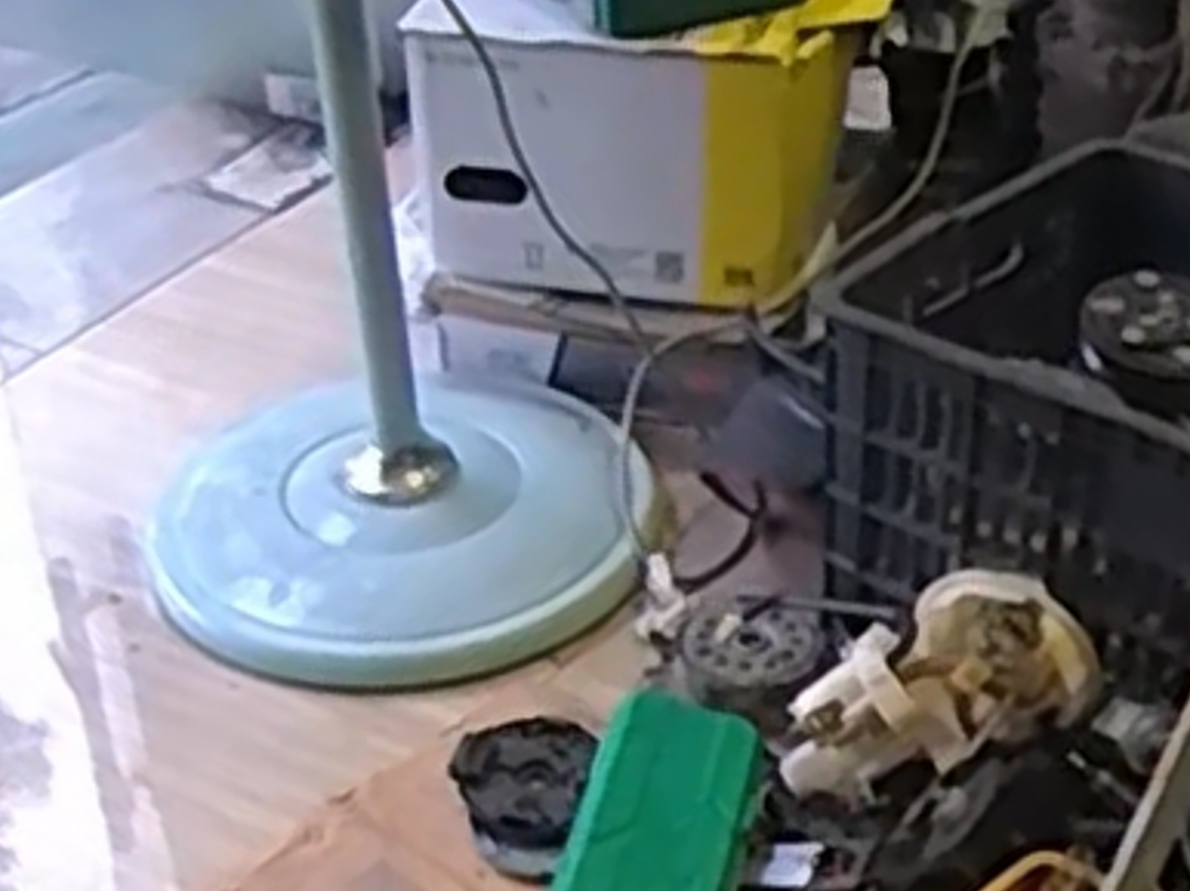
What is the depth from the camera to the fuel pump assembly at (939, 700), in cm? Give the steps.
Edges: (779, 766), (1090, 639)
True size across the view ≈ 20.7 cm
Apparent size = √((1090 − 779)² + (766 − 639)²) = 336 px
Focal length ≈ 1850 px
Distance = focal length × true size ÷ apparent size = 1850 × 20.7 ÷ 336 = 114.0 cm
